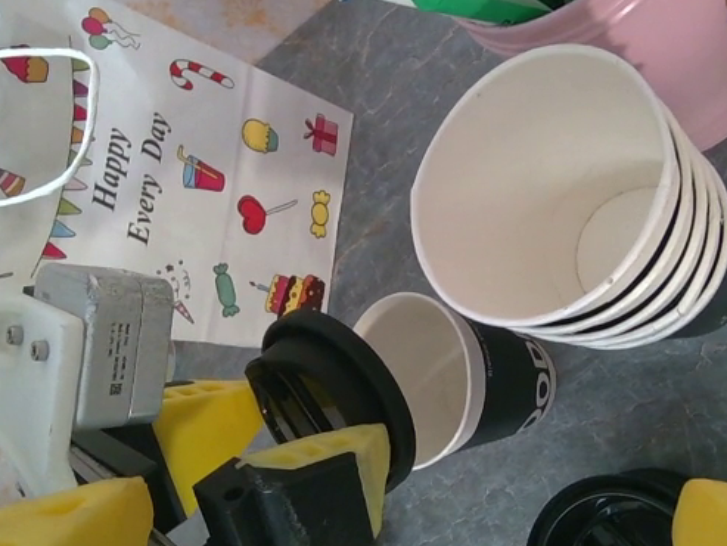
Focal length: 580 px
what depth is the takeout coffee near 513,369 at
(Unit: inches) Depth: 11.5 in.
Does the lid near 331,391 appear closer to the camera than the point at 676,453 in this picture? Yes.
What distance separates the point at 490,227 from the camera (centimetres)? The depth is 22.2 cm.
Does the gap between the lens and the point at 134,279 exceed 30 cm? No.
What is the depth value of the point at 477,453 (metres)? Looks like 0.374 m.
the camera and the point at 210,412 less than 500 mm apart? Yes.
